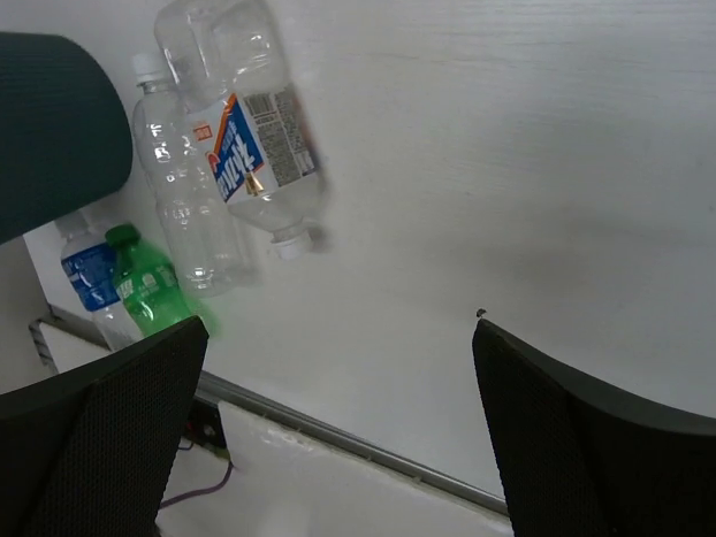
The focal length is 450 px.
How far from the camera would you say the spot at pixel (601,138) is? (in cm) approx. 26.7 centimeters
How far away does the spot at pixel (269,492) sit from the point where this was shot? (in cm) approx. 63.9 centimeters
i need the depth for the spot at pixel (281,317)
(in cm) approx. 47.0 centimeters
